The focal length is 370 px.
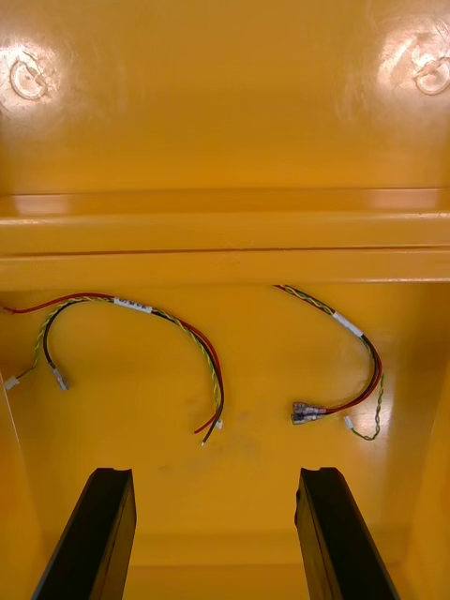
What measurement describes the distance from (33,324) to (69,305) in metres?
0.03

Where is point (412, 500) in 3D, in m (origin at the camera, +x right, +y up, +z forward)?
(0.154, -0.159, 0.290)

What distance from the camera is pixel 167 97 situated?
7.47 inches

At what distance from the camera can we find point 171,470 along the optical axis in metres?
0.27

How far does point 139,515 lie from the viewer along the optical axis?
0.29m

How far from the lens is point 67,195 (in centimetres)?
20.4

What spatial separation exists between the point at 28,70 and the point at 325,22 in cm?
15.0

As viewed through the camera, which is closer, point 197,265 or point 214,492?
point 197,265

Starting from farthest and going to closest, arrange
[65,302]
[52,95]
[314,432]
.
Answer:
[314,432] > [65,302] > [52,95]

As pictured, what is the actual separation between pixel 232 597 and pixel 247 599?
0.038 feet

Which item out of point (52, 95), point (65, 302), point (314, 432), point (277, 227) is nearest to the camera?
point (277, 227)

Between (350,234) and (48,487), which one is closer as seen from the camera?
(350,234)

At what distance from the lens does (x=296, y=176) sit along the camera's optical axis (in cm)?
20.4

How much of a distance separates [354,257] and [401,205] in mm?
65

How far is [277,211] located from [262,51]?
9.3 cm

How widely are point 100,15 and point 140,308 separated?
0.497 ft

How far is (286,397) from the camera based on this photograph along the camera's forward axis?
25.3 centimetres

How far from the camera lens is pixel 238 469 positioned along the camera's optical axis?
274 millimetres

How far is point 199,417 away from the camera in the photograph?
0.846 ft

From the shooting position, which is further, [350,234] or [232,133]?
[232,133]

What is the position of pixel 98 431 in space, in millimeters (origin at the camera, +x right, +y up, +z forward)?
(-84, -94, 262)

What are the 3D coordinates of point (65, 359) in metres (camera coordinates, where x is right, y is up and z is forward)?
(-0.099, -0.039, 0.241)

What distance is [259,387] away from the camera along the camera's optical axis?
25.1 cm
